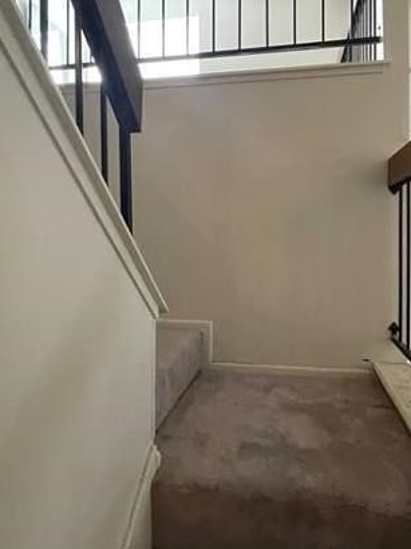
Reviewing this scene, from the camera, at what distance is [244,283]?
206 cm

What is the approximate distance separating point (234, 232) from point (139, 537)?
4.08 ft

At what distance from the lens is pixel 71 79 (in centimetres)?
250

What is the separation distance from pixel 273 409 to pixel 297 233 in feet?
2.50

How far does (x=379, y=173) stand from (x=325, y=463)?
1.21m

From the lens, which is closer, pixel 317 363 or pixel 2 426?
pixel 2 426

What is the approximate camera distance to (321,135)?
6.43 ft

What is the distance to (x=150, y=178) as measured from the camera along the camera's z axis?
2.12 metres

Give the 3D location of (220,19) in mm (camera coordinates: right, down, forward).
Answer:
(141, -2442, 4254)

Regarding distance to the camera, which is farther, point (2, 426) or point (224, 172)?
point (224, 172)

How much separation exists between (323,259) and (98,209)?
1.28 m

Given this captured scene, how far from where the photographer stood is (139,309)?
116 cm

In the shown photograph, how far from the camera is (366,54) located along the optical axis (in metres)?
2.41

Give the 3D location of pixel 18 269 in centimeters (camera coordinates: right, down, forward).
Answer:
(-28, -1, 70)

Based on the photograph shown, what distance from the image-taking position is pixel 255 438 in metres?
1.39

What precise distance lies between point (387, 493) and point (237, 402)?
627 mm

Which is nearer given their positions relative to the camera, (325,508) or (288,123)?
(325,508)

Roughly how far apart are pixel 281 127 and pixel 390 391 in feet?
3.75

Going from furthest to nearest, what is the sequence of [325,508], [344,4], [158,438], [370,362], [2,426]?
[344,4], [370,362], [158,438], [325,508], [2,426]

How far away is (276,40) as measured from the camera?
417 cm

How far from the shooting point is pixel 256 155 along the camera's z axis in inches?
79.6

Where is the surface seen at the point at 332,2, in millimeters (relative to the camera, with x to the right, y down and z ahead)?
(1160, -2490, 4036)

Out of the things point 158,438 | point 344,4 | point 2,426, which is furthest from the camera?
point 344,4
